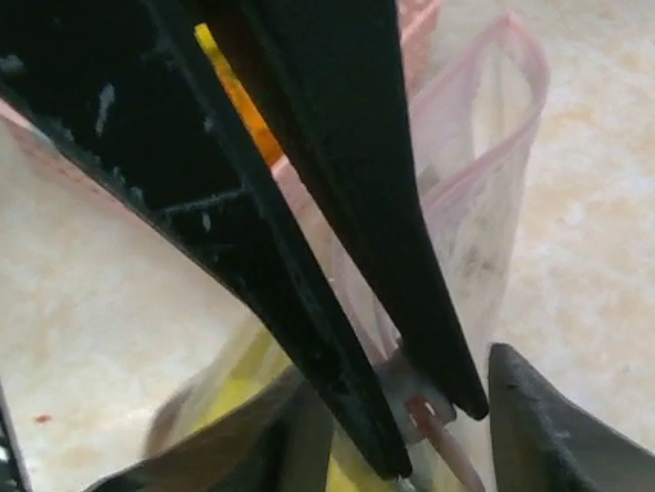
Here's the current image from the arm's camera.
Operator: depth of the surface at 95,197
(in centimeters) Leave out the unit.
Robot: 50.7
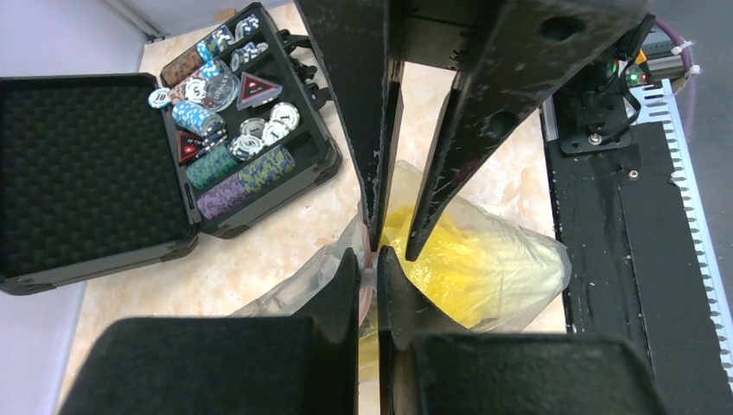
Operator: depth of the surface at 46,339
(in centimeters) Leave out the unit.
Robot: 57.9
